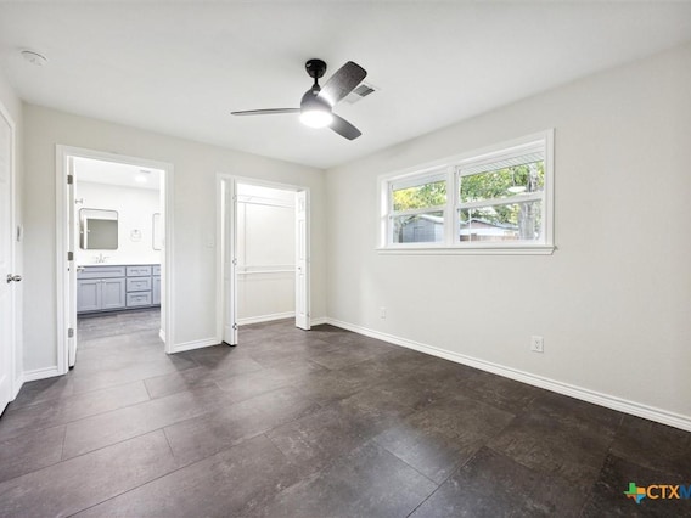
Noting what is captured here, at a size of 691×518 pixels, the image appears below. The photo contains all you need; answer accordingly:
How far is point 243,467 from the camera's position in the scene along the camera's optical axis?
1643 mm

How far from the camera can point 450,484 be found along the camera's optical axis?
155 cm

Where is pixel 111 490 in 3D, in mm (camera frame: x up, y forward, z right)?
(-1097, 1463, -1109)

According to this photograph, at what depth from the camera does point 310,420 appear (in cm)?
213

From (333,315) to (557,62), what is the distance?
3.91 metres

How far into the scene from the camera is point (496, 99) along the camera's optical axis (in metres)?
2.75

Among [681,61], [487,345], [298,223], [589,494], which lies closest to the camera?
[589,494]

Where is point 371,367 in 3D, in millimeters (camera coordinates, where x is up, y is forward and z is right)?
(-1081, 3121, 257)

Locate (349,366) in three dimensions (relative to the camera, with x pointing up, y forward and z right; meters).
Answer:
(-1.08, 3.14, 0.04)

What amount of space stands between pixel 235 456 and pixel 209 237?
271cm

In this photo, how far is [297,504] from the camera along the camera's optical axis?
4.63 ft

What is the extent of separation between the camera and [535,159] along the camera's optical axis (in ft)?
9.21

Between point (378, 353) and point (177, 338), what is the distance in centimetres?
231

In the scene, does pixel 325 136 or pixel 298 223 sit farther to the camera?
pixel 298 223

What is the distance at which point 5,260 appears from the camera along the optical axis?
2.22 m

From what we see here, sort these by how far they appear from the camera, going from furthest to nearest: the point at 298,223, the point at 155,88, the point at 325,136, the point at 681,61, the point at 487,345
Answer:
1. the point at 298,223
2. the point at 325,136
3. the point at 487,345
4. the point at 155,88
5. the point at 681,61

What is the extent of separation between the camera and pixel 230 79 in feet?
7.95

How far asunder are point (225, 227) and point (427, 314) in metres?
2.66

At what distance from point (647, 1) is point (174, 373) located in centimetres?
425

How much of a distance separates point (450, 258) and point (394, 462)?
2146 mm

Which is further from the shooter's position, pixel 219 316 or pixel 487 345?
pixel 219 316

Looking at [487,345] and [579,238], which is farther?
[487,345]

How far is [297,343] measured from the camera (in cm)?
394
